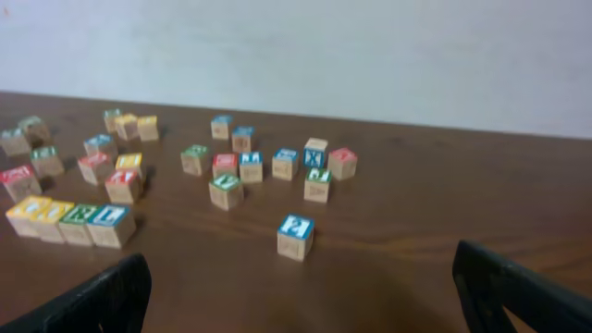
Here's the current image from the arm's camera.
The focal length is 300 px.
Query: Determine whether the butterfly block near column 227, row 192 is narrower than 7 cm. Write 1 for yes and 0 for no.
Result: 1
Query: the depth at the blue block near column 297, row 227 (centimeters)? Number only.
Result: 30.2
